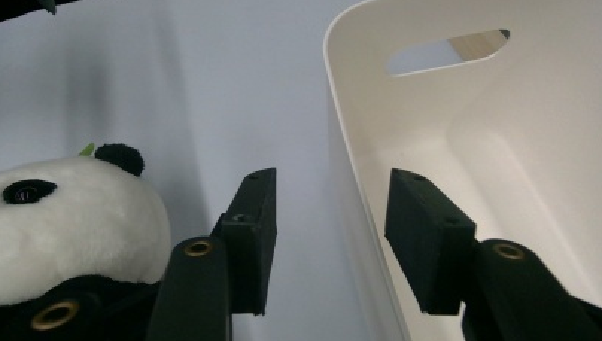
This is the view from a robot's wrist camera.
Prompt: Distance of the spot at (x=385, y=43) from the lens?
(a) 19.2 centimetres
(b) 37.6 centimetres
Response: a

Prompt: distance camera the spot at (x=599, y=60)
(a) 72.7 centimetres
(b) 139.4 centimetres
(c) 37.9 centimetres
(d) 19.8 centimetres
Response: d

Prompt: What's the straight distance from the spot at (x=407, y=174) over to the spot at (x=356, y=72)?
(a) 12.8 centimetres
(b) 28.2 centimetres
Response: a

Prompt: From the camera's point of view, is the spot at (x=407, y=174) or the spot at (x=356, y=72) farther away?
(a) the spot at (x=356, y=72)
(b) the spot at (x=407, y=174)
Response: a

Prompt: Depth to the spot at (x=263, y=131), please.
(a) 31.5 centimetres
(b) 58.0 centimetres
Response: a

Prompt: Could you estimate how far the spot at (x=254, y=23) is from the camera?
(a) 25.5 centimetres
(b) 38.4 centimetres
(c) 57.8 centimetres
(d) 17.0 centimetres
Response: b

